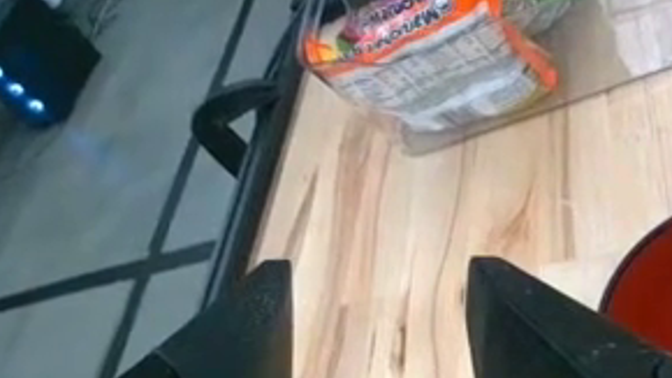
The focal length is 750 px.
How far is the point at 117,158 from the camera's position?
9.845 feet

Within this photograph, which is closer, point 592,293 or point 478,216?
point 592,293

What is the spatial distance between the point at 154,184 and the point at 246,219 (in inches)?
85.80

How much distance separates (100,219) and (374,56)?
248.8 centimetres

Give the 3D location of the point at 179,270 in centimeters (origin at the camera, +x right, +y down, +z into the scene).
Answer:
(-46.6, 23.9, 223.4)

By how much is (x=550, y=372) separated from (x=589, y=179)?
364 millimetres

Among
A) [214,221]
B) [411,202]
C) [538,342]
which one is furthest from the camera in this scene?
[214,221]

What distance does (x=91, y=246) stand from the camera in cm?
265.7

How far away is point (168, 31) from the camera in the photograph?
138.68 inches

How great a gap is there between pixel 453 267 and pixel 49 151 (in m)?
3.367

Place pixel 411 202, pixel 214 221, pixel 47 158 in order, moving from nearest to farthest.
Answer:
pixel 411 202 < pixel 214 221 < pixel 47 158

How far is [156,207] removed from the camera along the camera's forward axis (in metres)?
2.558

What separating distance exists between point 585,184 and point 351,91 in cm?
15.3

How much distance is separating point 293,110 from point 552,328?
58.4 centimetres

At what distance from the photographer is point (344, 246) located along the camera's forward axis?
1.674 feet

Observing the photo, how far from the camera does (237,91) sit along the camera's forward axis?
647 millimetres

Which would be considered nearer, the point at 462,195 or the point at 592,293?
the point at 592,293

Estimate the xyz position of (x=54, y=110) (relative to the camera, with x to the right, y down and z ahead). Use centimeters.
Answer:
(-137.2, -38.5, 361.0)

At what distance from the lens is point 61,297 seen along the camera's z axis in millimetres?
2569

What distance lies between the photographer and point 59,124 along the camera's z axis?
362.7cm

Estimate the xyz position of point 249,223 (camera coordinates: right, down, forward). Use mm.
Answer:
(-67, 26, 579)

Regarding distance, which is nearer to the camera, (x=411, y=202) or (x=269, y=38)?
(x=411, y=202)

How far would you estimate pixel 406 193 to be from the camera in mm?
505
